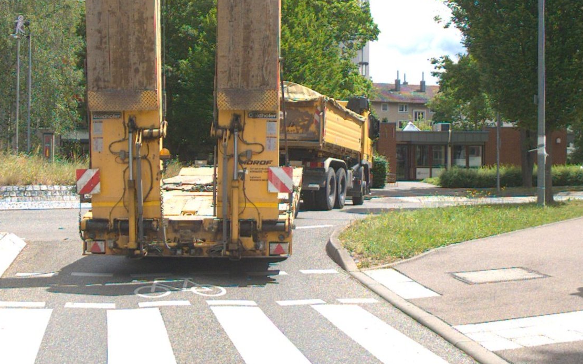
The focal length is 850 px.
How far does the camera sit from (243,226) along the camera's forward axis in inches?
386

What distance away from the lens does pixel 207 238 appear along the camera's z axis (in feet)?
32.8

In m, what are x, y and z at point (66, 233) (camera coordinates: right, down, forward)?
(-4.03, 0.88, 14.98)

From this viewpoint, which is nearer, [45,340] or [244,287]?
[45,340]

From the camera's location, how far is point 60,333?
7.04m

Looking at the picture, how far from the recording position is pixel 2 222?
17210mm

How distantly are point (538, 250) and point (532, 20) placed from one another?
11.7 m

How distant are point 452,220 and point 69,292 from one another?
863 cm

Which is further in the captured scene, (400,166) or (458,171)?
(400,166)

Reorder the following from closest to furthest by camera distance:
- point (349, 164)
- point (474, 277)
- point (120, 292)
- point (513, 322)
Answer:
point (513, 322), point (120, 292), point (474, 277), point (349, 164)

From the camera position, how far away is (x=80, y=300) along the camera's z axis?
856 cm

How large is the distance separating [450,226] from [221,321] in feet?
27.1

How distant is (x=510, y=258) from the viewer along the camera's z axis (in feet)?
36.0

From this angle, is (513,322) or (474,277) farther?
(474,277)

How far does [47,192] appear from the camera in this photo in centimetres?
2183

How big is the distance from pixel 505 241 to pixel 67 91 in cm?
4672

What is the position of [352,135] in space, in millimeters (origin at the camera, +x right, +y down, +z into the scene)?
(1686, -1250, 23726)

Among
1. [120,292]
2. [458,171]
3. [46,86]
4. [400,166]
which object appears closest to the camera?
[120,292]

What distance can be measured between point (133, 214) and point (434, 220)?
766 cm

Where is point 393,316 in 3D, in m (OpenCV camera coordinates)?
(0.95, 1.19, 8.09)

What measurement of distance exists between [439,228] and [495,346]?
7.34 m

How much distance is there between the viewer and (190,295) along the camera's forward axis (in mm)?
9084

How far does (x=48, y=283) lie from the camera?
959 cm
